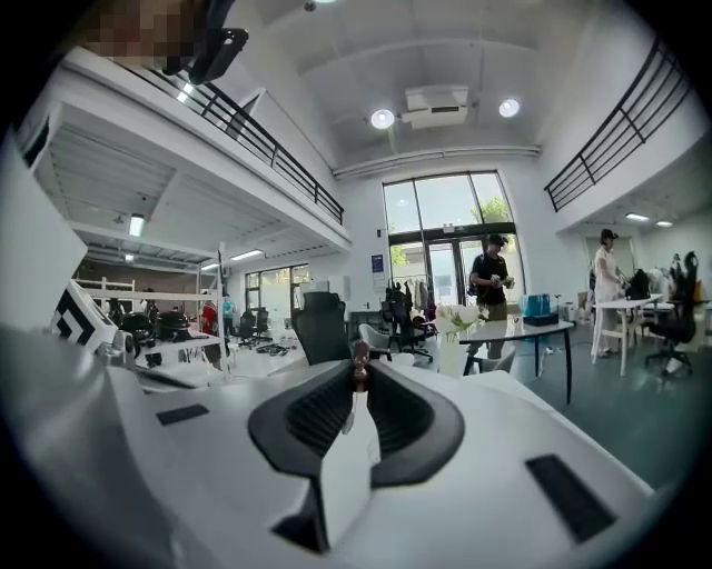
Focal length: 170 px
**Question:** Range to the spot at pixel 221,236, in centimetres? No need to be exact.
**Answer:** I'd estimate 310cm.

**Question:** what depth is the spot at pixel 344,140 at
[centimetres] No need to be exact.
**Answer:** Maybe 412cm.

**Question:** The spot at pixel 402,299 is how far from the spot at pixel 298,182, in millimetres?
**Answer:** Around 2960mm.

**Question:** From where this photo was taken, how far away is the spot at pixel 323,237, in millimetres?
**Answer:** About 3269mm.

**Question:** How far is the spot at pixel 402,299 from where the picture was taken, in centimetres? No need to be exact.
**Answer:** Roughly 248cm from the viewpoint.

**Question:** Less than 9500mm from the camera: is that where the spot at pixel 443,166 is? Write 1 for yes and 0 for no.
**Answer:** 1

